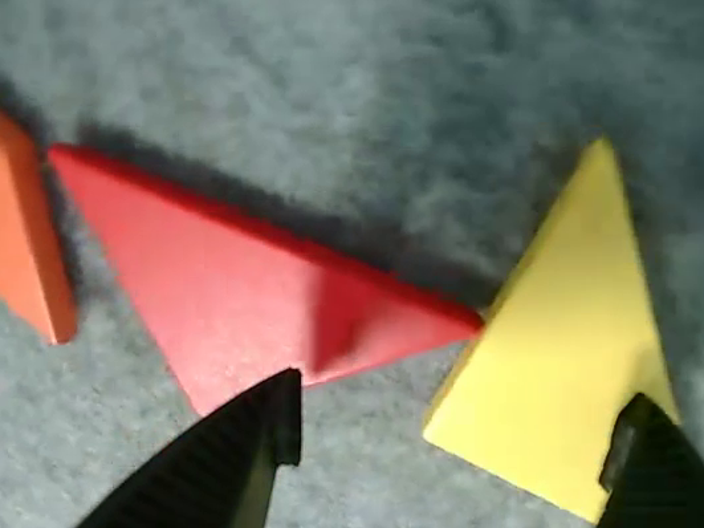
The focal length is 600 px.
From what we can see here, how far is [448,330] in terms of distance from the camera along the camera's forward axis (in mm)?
122

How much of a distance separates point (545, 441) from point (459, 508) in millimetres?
35

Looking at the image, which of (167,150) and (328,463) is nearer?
(167,150)

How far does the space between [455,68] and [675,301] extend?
0.209 ft

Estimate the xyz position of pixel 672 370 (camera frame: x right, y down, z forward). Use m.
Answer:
(0.067, 0.022, 0.126)

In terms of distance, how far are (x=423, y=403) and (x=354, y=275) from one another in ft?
0.128

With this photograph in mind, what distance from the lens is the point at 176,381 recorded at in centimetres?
15.0

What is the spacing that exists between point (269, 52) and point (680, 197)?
83 mm

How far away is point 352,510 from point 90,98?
0.383 ft

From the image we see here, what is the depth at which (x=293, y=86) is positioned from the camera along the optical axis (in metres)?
0.119

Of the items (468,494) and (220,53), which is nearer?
(220,53)

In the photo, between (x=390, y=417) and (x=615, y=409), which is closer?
(x=615, y=409)

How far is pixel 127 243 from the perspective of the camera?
0.127 metres

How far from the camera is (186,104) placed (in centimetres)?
12.4

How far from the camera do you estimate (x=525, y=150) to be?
0.116 meters

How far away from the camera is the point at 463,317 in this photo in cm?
12.2

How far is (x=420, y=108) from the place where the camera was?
0.381 ft

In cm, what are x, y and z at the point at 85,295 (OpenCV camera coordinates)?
(-6.5, 0.8, 14.5)

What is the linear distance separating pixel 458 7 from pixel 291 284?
0.201 feet

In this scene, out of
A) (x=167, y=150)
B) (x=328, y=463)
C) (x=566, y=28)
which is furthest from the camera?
(x=328, y=463)

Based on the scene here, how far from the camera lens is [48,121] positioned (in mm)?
130

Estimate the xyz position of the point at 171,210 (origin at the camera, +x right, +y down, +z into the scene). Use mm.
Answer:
(-37, -11, 123)

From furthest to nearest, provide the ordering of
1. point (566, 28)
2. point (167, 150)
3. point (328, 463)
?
point (328, 463) → point (167, 150) → point (566, 28)
